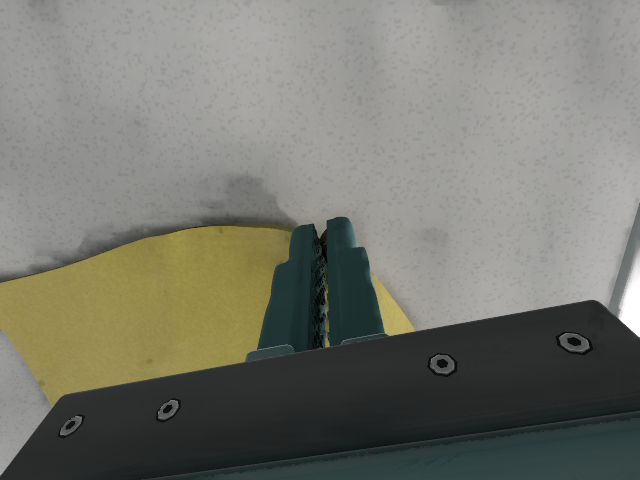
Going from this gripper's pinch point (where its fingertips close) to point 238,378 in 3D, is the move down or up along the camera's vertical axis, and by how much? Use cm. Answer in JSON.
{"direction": "down", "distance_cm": 2.7}

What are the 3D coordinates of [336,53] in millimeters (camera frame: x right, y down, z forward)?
(8, -93, 167)

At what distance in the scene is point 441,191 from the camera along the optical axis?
0.611ft

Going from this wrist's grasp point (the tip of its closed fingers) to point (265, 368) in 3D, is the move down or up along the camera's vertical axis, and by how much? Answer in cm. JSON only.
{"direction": "down", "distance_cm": 2.5}

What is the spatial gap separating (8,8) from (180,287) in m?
0.167

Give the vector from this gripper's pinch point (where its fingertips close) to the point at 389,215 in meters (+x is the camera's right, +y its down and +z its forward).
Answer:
(0.037, -0.014, 0.039)

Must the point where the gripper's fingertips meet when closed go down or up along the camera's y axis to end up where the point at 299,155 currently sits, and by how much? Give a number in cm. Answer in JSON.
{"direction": "up", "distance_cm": 4.6}

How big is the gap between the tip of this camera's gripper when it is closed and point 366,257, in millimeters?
42

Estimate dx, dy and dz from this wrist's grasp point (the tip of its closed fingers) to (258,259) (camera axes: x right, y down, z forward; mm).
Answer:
(-39, 12, 46)

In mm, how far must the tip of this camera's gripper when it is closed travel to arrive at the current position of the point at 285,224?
51

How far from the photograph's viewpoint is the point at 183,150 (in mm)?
186

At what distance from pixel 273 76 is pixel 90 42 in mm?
95

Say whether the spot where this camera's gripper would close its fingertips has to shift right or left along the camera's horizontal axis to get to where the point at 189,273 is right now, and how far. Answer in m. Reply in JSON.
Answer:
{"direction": "left", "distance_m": 0.083}

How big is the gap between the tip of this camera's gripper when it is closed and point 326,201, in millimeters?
44

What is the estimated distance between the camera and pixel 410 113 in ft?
0.572

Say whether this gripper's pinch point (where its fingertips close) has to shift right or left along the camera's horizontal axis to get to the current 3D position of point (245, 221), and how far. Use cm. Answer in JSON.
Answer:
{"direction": "left", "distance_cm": 4.6}

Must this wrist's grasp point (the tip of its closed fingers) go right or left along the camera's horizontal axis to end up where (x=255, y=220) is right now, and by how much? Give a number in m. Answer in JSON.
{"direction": "left", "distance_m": 0.040}

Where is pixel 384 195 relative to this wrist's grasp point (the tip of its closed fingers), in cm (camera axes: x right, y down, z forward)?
(3.4, -2.5, 3.6)

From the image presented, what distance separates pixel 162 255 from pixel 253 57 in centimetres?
12.2

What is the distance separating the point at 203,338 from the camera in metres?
0.220
